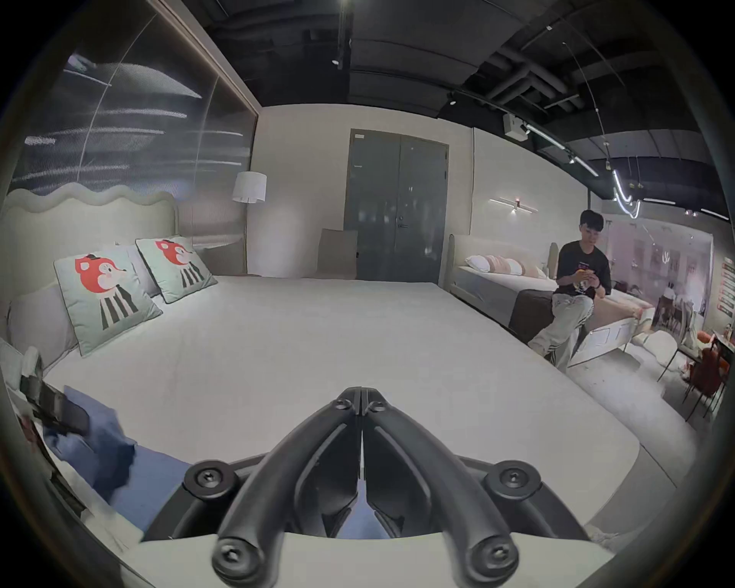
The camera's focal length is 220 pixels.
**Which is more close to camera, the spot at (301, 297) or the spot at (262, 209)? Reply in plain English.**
The nearer one is the spot at (301, 297).

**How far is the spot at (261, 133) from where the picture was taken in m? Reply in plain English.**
About 2.29 m.

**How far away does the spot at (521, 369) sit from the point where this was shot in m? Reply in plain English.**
Close to 0.49 m.

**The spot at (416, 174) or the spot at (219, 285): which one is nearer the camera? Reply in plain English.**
The spot at (219, 285), by the look of it.

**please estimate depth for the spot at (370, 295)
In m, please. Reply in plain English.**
Roughly 1.09 m.

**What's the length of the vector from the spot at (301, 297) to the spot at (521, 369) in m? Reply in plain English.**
Roughly 0.91 m in a straight line.

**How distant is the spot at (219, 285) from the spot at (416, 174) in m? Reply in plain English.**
Looks like 2.75 m.

